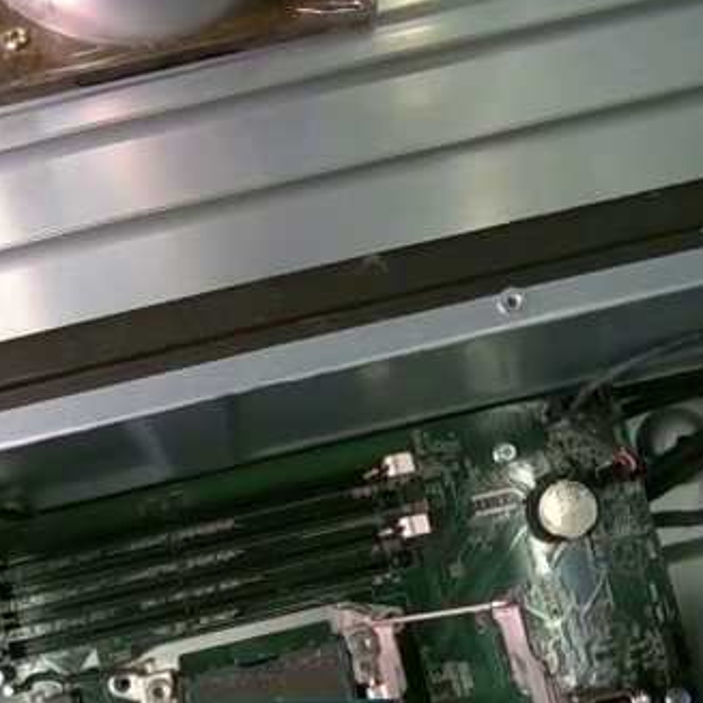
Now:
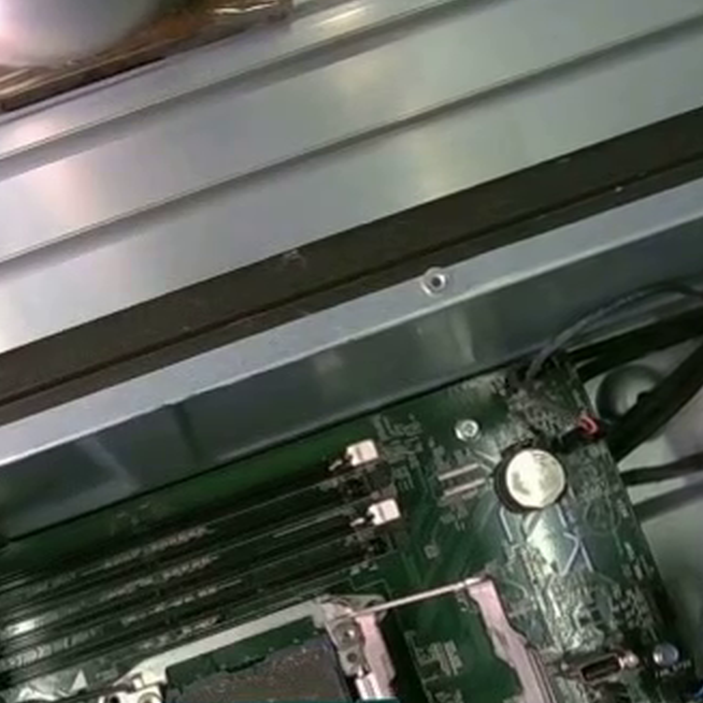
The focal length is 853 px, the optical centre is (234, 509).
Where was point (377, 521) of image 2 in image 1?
[406, 534]
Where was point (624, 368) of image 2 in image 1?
[667, 410]
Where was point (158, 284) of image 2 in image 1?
[220, 275]
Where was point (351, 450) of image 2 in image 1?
[388, 461]
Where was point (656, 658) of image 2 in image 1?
[668, 702]
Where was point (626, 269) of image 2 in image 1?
[689, 311]
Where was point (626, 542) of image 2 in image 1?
[651, 583]
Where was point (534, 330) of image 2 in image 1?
[583, 361]
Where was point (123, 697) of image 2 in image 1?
[134, 680]
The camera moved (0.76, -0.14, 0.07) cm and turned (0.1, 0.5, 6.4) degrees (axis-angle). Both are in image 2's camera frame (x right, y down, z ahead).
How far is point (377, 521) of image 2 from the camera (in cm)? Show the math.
Same point in image 1: (406, 534)
Lens distortion: small
Corrected for the turn = (406, 534) rotated by (-0.1, -0.5, -6.4) degrees = (400, 517)
Disparity in x = 400 − 377 = 23 px
Pixels from centre = 400 − 234 = 166 px
Depth = (focal length × move right − pixels from centre × move ahead) ÷ disparity = (853 × 0.76 − 166 × 0.07) ÷ 23 = (648.28 − 11.62) ÷ 23 = 636.66 ÷ 23 = 27.7 cm
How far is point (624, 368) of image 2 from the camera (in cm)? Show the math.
Same point in image 1: (667, 410)
Lens distortion: small
Corrected for the turn = (667, 410) rotated by (-0.1, -0.5, -6.4) degrees = (644, 365)
Disparity in x = 644 − 624 = 20 px
Pixels from centre = 644 − 234 = 410 px
Depth = (focal length × move right − pixels from centre × move ahead) ÷ disparity = (853 × 0.76 − 410 × 0.07) ÷ 20 = (648.28 − 28.7) ÷ 20 = 619.58 ÷ 20 = 31.0 cm
